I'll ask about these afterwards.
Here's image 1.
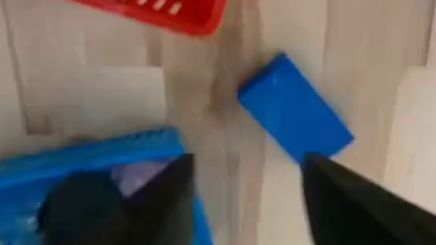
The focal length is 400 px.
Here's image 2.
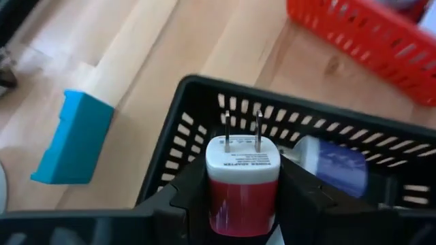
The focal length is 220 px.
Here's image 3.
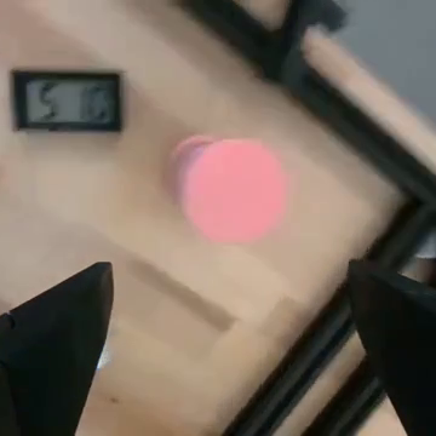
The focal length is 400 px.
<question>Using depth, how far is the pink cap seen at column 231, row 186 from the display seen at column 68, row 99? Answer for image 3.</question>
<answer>12.4 cm</answer>
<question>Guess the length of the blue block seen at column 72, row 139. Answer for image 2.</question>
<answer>6.1 cm</answer>
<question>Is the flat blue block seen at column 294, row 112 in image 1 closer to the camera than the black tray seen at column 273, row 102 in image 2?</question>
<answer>nope</answer>
